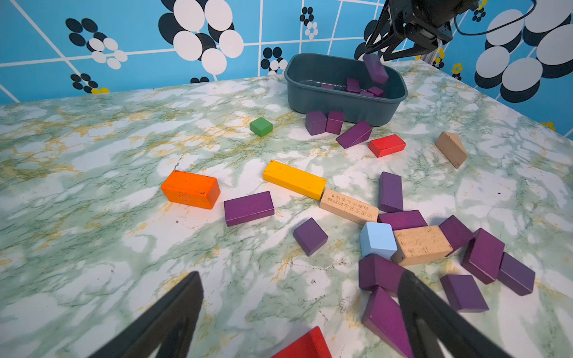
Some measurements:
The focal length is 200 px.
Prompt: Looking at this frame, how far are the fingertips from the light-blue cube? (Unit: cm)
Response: 15.8cm

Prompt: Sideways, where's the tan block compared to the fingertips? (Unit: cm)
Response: Right by 13.9cm

